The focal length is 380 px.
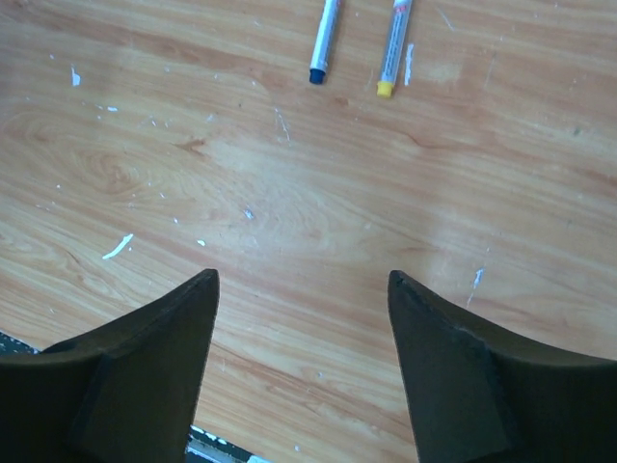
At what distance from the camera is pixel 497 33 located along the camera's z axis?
0.740 ft

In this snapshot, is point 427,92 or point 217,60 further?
point 217,60

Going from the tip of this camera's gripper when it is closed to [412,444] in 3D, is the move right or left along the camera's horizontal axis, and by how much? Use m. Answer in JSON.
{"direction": "right", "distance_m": 0.037}

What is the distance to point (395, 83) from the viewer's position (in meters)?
0.24

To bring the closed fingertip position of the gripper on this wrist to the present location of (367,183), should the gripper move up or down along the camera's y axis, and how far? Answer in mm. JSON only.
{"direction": "up", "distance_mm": 49}

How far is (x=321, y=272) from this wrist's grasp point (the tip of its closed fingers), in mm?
110

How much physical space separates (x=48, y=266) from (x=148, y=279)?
9.5 centimetres

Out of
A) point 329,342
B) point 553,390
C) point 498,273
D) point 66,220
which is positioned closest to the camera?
point 553,390

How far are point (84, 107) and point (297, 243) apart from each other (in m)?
0.20

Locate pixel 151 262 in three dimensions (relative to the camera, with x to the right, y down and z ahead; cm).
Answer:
(-11.8, 2.6, 28.5)

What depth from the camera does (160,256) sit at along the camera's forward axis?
284mm

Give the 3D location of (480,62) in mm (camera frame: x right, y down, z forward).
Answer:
(107, -103, 228)

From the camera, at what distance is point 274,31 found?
0.26 meters

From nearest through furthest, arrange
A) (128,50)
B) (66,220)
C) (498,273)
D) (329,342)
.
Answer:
(498,273), (329,342), (128,50), (66,220)

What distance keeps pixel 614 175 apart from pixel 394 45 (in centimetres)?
15.0

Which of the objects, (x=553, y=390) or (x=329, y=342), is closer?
(x=553, y=390)

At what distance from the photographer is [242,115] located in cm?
26.4

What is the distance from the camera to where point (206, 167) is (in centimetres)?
27.2

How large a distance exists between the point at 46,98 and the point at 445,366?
35.0cm

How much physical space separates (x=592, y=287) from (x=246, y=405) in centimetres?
24.1

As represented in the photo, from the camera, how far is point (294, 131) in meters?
0.26

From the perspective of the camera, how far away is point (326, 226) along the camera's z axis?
255 millimetres

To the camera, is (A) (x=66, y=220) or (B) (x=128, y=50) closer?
(B) (x=128, y=50)

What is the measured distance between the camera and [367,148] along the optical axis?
0.25 meters

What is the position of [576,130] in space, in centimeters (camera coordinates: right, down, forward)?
(16.0, -5.8, 21.9)

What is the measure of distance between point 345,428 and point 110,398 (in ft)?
0.77

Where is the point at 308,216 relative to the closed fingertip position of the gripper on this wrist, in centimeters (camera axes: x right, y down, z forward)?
(0.8, -2.8, 10.8)
